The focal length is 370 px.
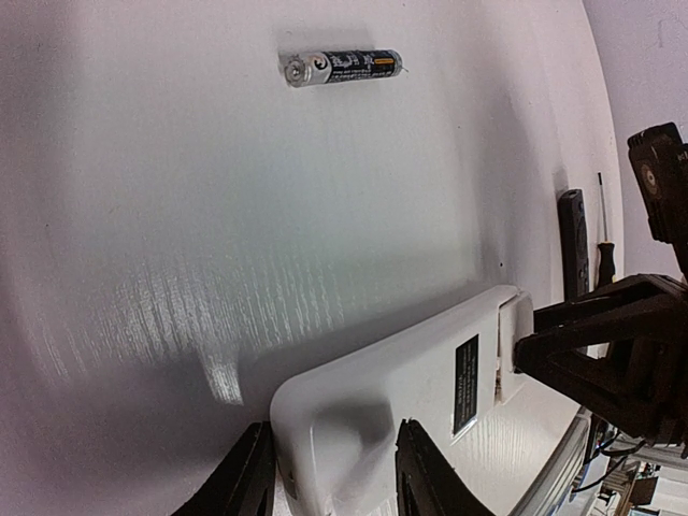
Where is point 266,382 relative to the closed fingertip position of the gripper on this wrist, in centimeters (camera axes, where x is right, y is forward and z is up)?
(-1.9, 0.3, 1.7)

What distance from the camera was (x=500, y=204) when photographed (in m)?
0.171

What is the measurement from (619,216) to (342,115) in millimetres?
505

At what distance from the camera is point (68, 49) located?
61 mm

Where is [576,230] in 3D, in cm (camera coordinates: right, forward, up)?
(17.8, 22.9, 1.6)

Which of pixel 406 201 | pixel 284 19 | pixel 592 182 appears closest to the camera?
pixel 284 19

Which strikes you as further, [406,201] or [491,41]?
[491,41]

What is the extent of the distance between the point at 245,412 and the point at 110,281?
0.050 metres

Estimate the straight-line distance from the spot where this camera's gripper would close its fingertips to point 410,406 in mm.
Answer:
26

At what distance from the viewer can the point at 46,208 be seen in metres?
0.062

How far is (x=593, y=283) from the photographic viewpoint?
1.010 feet

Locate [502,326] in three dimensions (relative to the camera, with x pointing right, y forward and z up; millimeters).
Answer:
(70, 140, -31)

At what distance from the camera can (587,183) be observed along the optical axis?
0.286 m

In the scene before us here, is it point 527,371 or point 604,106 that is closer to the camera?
point 527,371

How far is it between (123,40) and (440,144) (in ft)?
0.387

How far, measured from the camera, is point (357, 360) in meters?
0.098

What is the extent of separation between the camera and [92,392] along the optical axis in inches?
2.69

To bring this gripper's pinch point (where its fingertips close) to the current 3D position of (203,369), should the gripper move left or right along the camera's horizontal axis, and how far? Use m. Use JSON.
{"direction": "left", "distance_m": 0.033}

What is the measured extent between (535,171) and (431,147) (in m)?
0.110

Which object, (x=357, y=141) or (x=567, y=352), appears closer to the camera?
(x=357, y=141)

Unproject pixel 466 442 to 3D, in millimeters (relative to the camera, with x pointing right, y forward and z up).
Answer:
(68, 163, -98)

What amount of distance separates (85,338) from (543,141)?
262mm

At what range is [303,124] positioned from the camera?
0.101 m

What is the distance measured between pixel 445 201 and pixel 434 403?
0.078m

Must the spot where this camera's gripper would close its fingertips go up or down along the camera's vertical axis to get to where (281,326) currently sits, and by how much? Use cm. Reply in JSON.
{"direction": "up", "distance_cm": 3.2}

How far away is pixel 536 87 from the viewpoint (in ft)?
0.692

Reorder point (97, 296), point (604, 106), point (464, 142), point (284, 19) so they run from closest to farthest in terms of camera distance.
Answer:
point (97, 296) < point (284, 19) < point (464, 142) < point (604, 106)
